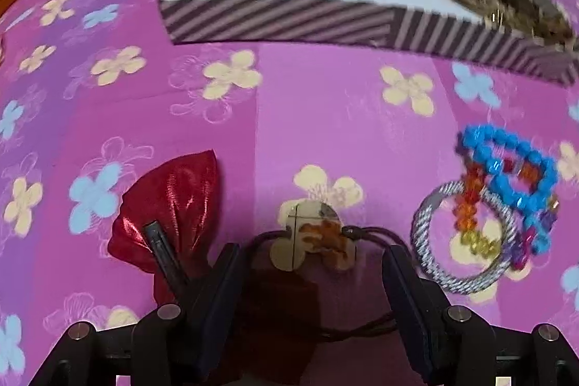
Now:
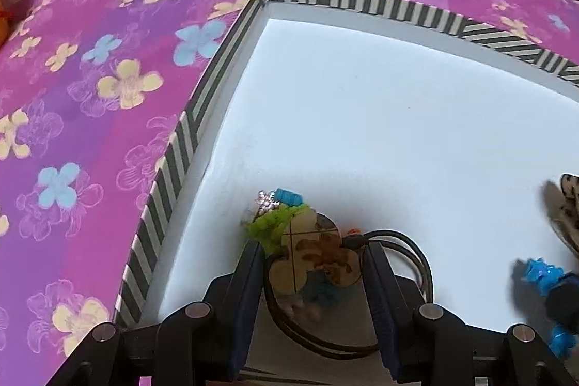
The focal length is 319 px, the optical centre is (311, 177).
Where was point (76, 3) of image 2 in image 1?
out of view
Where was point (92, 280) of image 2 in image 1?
[129, 40]
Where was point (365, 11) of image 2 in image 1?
out of view
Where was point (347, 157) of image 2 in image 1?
out of view
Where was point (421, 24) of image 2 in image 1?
out of view
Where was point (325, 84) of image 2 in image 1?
out of view
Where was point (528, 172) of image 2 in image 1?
out of view
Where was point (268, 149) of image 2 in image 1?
out of view
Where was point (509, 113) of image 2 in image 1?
out of view
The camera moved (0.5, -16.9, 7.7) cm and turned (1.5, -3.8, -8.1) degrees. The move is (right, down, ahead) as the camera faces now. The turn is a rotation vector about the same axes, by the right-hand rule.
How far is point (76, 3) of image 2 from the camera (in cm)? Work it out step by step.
Match in image 1: out of view, so can't triangulate
Depth ≈ 24.7 cm
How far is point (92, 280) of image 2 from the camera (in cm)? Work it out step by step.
Match in image 1: (129, 40)
Lens distortion: too large to triangulate
Depth ≈ 13.1 cm
